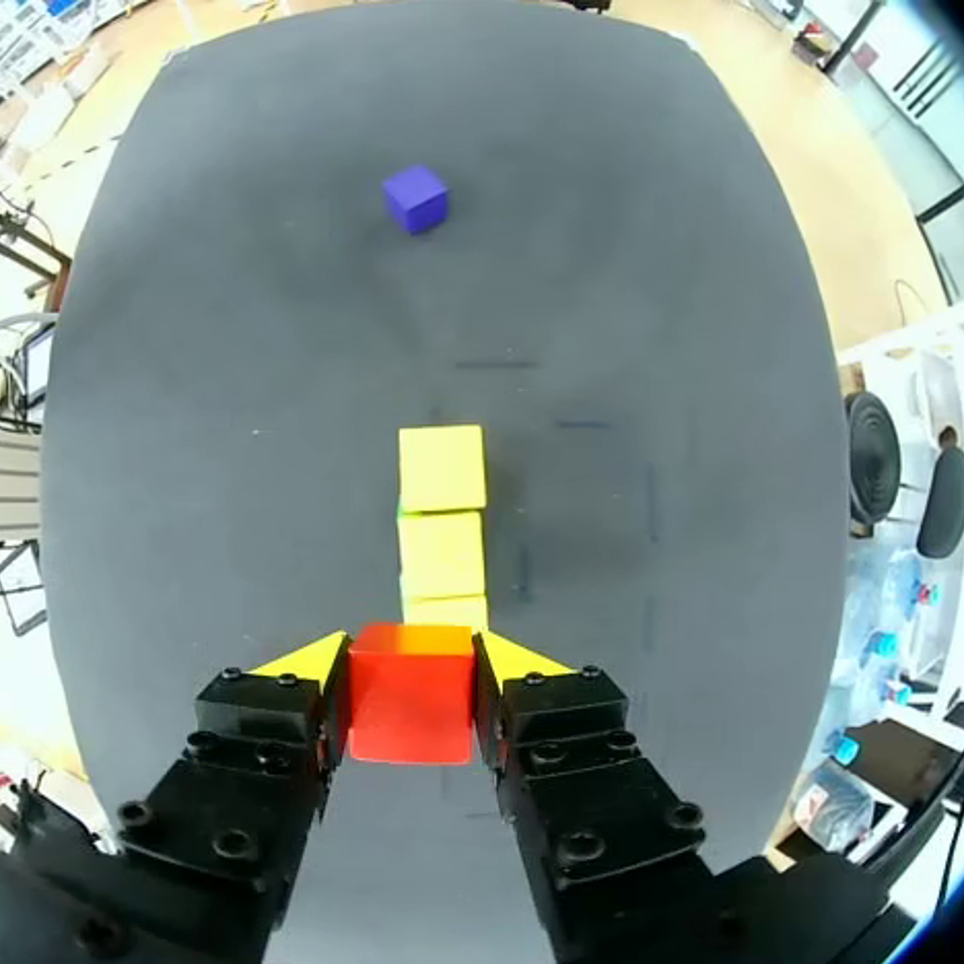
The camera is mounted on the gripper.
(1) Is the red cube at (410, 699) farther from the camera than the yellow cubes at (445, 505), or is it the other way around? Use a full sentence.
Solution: In terms of distance to the camera, between the red cube at (410, 699) and the yellow cubes at (445, 505) the larger belongs to the yellow cubes.
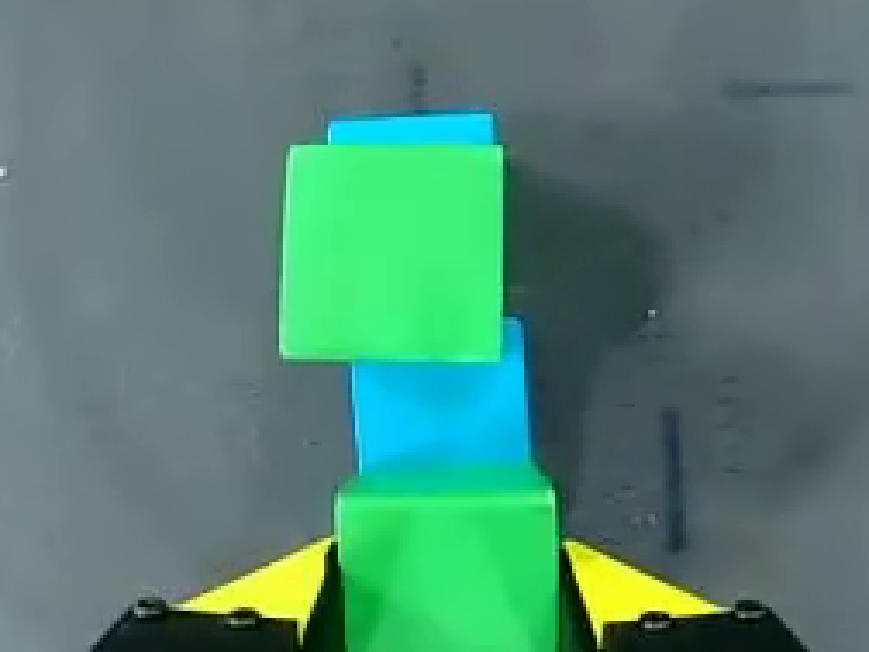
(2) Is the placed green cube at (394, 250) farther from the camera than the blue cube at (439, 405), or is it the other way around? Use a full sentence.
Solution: In terms of distance to the camera, between the placed green cube at (394, 250) and the blue cube at (439, 405) the larger belongs to the blue cube.
